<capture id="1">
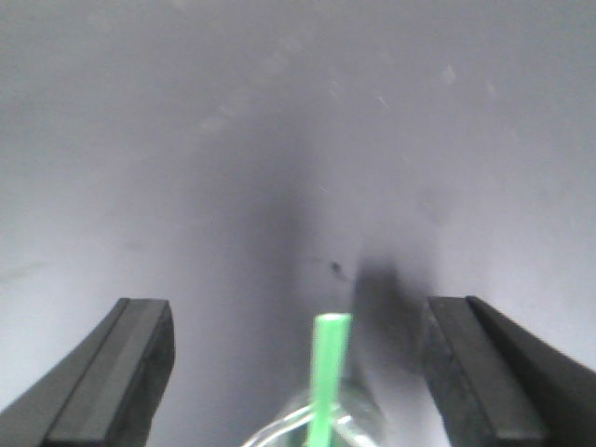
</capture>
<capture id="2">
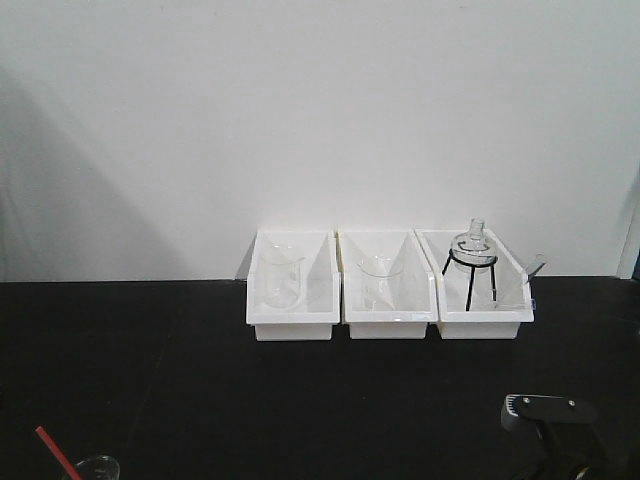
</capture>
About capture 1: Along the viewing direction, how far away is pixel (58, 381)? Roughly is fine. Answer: Around 8 centimetres.
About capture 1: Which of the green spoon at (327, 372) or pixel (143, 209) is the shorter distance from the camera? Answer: The green spoon at (327, 372).
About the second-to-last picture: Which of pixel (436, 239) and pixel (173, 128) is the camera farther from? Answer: Pixel (173, 128).
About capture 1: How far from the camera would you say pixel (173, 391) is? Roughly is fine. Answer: Around 19 centimetres.
